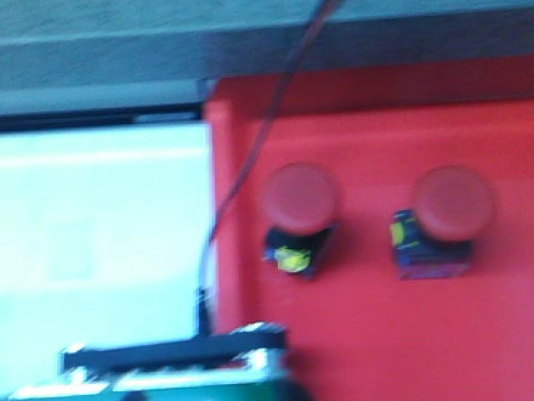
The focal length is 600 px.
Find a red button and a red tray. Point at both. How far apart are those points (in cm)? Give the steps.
Red button: pixel (453, 199), depth: about 27.9 cm
Red tray: pixel (461, 380), depth: about 32.5 cm
Offset in the image plane: about 9.5 cm
Depth offset = 32.5 - 27.9 = 4.6 cm
Distance = sqrt(offset in the image plane^2 + depth offset^2) = sqrt(9.5^2 + 4.6^2) = 10.6 cm
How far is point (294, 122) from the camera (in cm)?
38.7
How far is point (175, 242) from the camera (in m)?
0.37
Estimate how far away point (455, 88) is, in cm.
36.4
